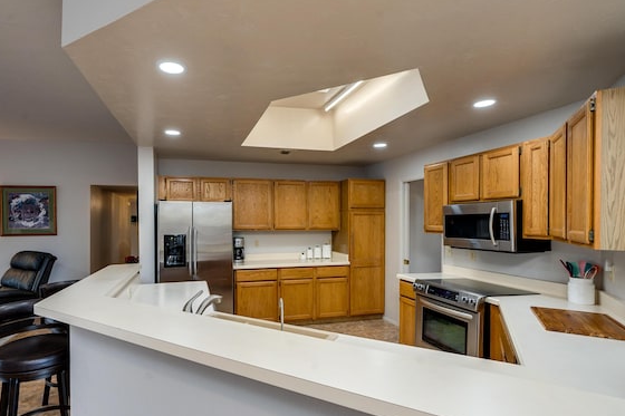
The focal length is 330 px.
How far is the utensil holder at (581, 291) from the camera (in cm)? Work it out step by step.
Edges: (581, 278), (581, 305)
True size ≈ 19.3 cm
Apparent size = 305 − 278 = 27 px
Depth = focal length × true size / apparent size = 330 × 19.3 / 27 = 235.9 cm
